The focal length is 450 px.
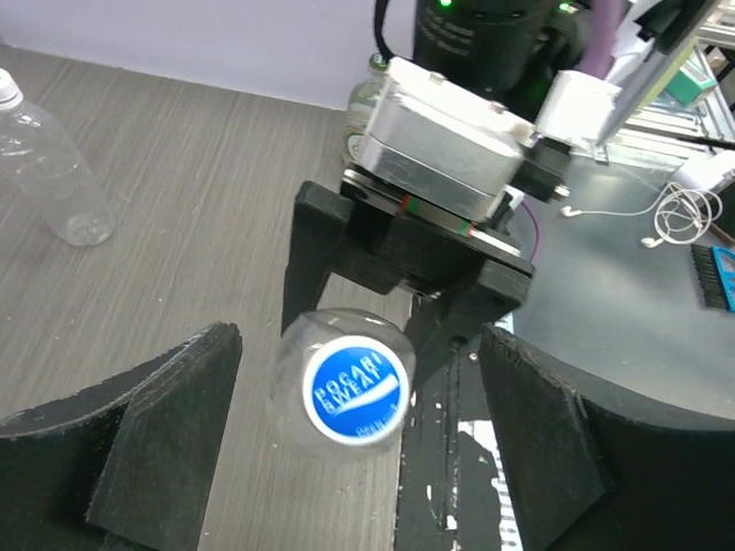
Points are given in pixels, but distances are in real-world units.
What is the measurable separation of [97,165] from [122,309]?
0.22 meters

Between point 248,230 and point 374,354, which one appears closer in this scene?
point 374,354

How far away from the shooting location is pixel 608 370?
1.787ft

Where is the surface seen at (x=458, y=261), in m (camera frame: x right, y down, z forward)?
(0.038, -0.007, 0.192)

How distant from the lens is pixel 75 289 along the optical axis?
0.50 meters

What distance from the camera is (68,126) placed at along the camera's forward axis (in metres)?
0.62

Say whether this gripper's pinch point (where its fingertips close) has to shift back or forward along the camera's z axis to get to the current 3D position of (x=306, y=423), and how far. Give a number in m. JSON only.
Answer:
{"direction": "back", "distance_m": 0.026}

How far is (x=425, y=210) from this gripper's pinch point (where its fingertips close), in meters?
0.06

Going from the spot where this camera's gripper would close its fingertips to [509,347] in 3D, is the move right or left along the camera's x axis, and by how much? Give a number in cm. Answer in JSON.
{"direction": "right", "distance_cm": 4.0}

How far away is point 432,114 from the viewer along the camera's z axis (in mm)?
120

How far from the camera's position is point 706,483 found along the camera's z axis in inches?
2.14

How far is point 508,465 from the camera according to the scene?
0.393ft

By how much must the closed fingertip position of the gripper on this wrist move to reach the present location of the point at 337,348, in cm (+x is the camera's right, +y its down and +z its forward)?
(-0.5, 0.1, -2.6)

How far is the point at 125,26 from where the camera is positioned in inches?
26.36

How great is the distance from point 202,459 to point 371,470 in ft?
1.22

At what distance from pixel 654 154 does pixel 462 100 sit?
801 mm

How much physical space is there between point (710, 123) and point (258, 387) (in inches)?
36.32

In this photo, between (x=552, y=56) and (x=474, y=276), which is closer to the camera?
(x=474, y=276)

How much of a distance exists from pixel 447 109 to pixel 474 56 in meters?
0.08

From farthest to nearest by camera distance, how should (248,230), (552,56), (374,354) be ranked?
(248,230) → (552,56) → (374,354)

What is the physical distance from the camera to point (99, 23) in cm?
67.0

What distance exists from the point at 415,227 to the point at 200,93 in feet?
2.08

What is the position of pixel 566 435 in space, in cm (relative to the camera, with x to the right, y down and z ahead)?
(3.8, 3.0, 8.5)

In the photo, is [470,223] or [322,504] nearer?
[470,223]

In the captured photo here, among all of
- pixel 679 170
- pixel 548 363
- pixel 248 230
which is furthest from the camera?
pixel 679 170

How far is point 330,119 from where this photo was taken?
0.70 meters

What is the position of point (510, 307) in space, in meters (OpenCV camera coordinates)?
(0.057, 0.012, 0.181)
